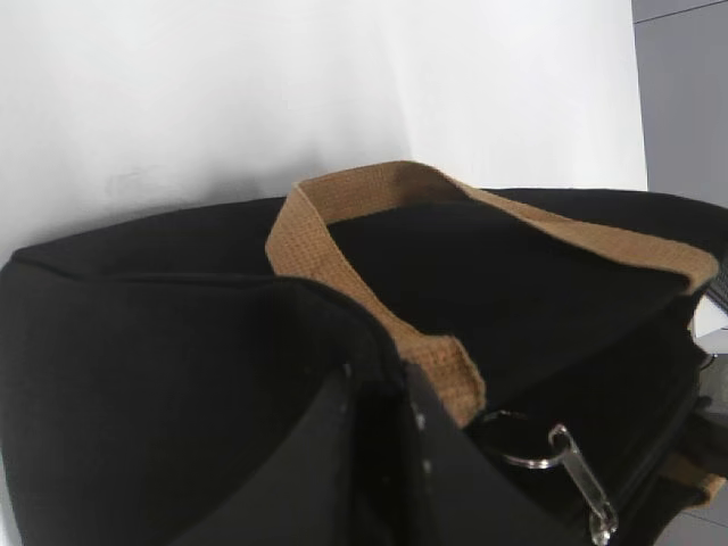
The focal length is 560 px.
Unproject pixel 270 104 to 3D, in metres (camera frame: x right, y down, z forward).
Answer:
(-0.051, -0.081, 0.302)

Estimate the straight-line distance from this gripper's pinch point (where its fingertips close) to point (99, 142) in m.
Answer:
0.185

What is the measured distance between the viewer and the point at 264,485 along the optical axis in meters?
0.077

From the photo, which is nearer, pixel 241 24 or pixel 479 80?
pixel 241 24

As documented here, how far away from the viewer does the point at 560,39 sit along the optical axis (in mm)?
535

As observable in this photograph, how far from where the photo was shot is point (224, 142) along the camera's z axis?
0.283 metres

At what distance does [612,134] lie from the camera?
0.623 m

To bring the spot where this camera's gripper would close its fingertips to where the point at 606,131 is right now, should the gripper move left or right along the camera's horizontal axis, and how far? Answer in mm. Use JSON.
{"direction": "right", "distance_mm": 262}

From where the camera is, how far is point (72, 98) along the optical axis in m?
0.233

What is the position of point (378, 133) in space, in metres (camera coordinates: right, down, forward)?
(0.009, -0.079, 0.364)

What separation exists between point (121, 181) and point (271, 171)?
8.0 centimetres

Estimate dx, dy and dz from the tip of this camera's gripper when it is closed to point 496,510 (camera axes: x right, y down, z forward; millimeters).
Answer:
(14, 0, -50)

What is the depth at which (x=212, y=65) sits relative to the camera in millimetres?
278

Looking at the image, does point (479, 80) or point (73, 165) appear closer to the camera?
point (73, 165)

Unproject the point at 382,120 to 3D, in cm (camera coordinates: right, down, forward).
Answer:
(1.2, -8.8, 36.6)

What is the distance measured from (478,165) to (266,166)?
0.667ft

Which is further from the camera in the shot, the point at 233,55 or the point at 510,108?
the point at 510,108

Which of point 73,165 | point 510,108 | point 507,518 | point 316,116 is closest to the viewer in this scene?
point 507,518

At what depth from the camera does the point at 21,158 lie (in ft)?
0.720

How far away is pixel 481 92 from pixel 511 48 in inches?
2.44

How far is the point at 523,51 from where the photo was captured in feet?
1.607

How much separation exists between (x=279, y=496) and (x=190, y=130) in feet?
0.748

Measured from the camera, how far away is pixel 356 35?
13.75 inches

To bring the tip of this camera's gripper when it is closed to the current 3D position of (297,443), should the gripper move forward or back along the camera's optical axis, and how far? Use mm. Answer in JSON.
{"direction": "back", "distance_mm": 40}

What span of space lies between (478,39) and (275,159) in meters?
0.227

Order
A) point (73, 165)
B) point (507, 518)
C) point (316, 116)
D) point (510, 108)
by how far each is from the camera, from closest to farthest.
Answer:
point (507, 518) → point (73, 165) → point (316, 116) → point (510, 108)

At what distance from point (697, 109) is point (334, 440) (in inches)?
33.82
